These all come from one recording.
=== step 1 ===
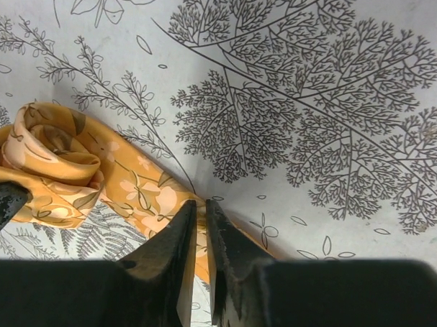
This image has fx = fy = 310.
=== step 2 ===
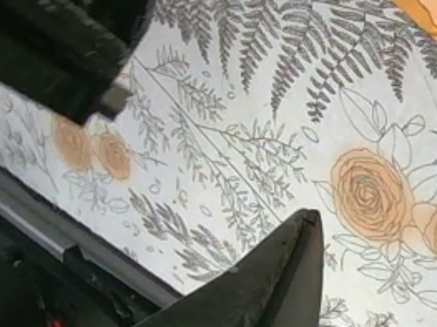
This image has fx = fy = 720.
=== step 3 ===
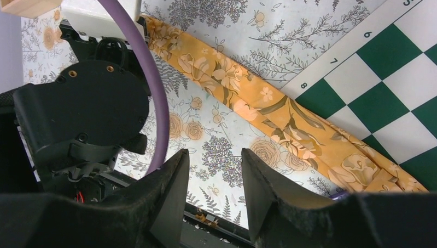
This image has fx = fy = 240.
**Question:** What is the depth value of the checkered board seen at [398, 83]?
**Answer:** Looking through the camera, the checkered board seen at [398, 83] is about 0.220 m away.

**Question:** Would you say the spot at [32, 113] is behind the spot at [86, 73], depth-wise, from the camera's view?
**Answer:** no

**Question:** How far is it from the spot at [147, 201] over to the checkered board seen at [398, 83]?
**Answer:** Straight-line distance, the spot at [147, 201] to the checkered board seen at [398, 83]: 0.249 m.

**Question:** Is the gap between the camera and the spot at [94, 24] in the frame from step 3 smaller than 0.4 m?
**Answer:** yes

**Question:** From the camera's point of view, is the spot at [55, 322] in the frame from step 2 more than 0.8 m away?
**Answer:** no

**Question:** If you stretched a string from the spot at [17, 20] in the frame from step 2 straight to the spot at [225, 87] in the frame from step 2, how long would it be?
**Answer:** Measured in 3D, the distance from the spot at [17, 20] in the frame from step 2 to the spot at [225, 87] in the frame from step 2 is 0.142 m.

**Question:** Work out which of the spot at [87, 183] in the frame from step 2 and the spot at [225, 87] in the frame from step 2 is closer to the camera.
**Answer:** From the camera's viewpoint, the closer of the spot at [87, 183] in the frame from step 2 and the spot at [225, 87] in the frame from step 2 is the spot at [225, 87] in the frame from step 2.

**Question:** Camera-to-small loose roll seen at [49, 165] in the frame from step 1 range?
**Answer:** In camera coordinates, the small loose roll seen at [49, 165] in the frame from step 1 has a depth of 0.128 m.

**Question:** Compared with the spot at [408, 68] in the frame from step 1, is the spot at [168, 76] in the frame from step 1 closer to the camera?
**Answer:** no

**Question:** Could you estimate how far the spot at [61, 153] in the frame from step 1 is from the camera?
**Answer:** The spot at [61, 153] in the frame from step 1 appears at a camera distance of 0.135 m.

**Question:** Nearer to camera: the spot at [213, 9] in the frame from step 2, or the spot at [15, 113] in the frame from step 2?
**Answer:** Between the spot at [15, 113] in the frame from step 2 and the spot at [213, 9] in the frame from step 2, the nearer to the camera turns out to be the spot at [213, 9] in the frame from step 2.

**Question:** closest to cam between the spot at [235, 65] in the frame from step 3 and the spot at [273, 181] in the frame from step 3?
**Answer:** Of the spot at [235, 65] in the frame from step 3 and the spot at [273, 181] in the frame from step 3, the shallower in depth is the spot at [273, 181] in the frame from step 3.

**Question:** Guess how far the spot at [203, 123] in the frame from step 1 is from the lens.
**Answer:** The depth of the spot at [203, 123] in the frame from step 1 is 0.133 m.

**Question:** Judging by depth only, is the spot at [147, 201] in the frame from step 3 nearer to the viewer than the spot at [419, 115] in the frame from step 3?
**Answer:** yes

